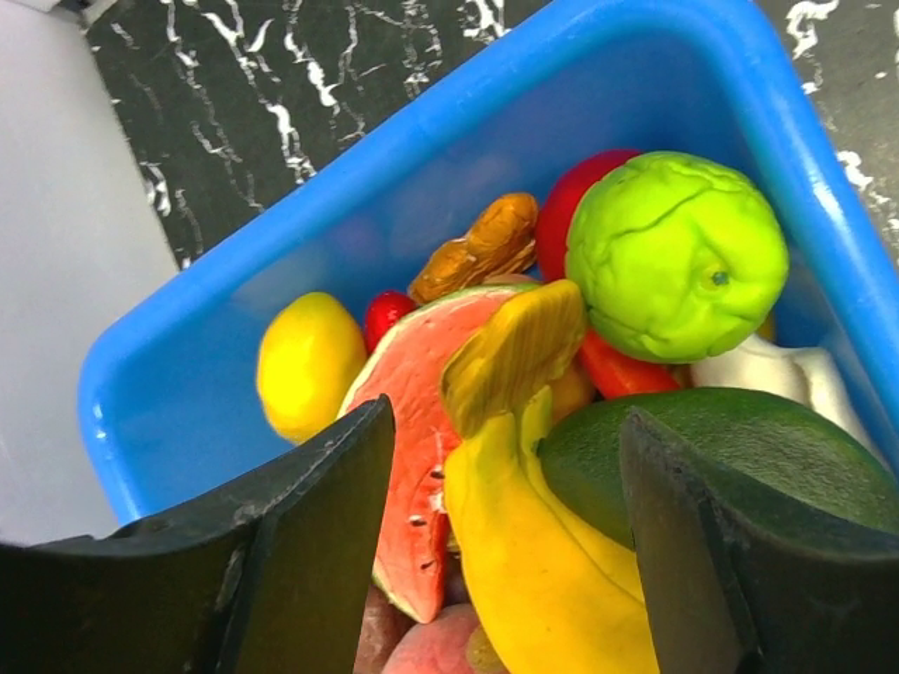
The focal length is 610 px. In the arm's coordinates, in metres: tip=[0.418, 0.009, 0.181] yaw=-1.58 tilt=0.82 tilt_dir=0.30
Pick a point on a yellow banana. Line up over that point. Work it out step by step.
Yellow banana: at (549, 572)
Going straight down, the gripper lands at: (555, 385)
Error right in the picture ≈ 0.006 m
Error up in the picture ≈ -0.050 m
Picture right, in the arm's axes = (cos(yaw), sin(yaw)) = (cos(-1.58), sin(-1.58)) = (-0.009, -1.000)
Picture up, in the arm's axes = (-sin(yaw), cos(yaw)) = (1.000, -0.009)
Move = error right × picture right + error up × picture up = 0.006 × (-0.009, -1.000) + (-0.050) × (1.000, -0.009) = (-0.050, -0.006) m
Target = tip + move = (0.418, 0.009) + (-0.050, -0.006) = (0.368, 0.003) m
Length of the move = √((-0.050)² + (-0.006)²) = 0.050 m
Lined up before moving (within 0.02 m)? 0.050 ≥ 0.02, so no
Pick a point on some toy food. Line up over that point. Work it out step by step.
Toy food: at (677, 246)
Going straight down, the gripper lands at: (555, 385)
Error right in the picture ≈ 0.039 m
Error up in the picture ≈ 0.042 m
Picture right, in the arm's axes = (cos(yaw), sin(yaw)) = (cos(-1.58), sin(-1.58)) = (-0.009, -1.000)
Picture up, in the arm's axes = (-sin(yaw), cos(yaw)) = (1.000, -0.009)
Move = error right × picture right + error up × picture up = 0.039 × (-0.009, -1.000) + 0.042 × (1.000, -0.009) = (0.042, -0.039) m
Target = tip + move = (0.418, 0.009) + (0.042, -0.039) = (0.460, -0.030) m
Length of the move = √(0.042² + (-0.039)²) = 0.057 m
Lined up before moving (within 0.02 m)? 0.057 ≥ 0.02, so no
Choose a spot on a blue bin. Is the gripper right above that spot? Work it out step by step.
Blue bin: at (620, 73)
Going straight down, the gripper lands at: (555, 385)
Error right in the picture ≈ 0.018 m
Error up in the picture ≈ 0.099 m
Picture right, in the arm's axes = (cos(yaw), sin(yaw)) = (cos(-1.58), sin(-1.58)) = (-0.009, -1.000)
Picture up, in the arm's axes = (-sin(yaw), cos(yaw)) = (1.000, -0.009)
Move = error right × picture right + error up × picture up = 0.018 × (-0.009, -1.000) + 0.099 × (1.000, -0.009) = (0.099, -0.019) m
Target = tip + move = (0.418, 0.009) + (0.099, -0.019) = (0.517, -0.010) m
Length of the move = √(0.099² + (-0.019)²) = 0.101 m
Lined up (within 0.02 m)? 0.101 ≥ 0.02, so no
